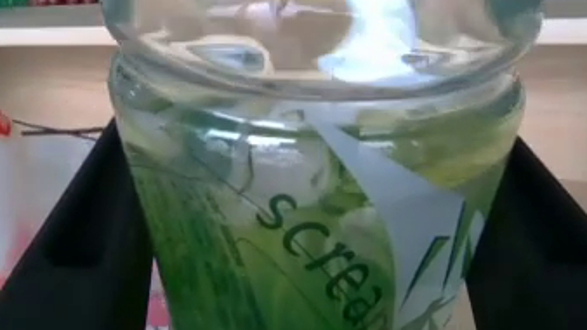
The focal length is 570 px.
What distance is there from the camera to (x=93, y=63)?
0.669m

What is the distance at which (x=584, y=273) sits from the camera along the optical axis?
81mm

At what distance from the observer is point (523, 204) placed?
9.6 centimetres

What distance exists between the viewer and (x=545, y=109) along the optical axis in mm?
529

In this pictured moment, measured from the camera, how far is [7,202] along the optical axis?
0.315 m

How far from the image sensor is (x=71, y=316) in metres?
0.072

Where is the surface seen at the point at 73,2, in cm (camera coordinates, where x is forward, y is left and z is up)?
(196.9, 79.2, 58.5)

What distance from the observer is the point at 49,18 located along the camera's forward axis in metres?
0.601

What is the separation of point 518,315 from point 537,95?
486 millimetres

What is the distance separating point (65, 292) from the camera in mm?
75

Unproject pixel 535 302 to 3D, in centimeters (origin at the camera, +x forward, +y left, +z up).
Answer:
(7.9, -3.2, -1.8)

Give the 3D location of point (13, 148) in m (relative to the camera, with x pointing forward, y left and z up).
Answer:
(0.315, 0.159, 0.009)

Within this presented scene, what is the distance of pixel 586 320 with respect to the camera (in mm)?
75
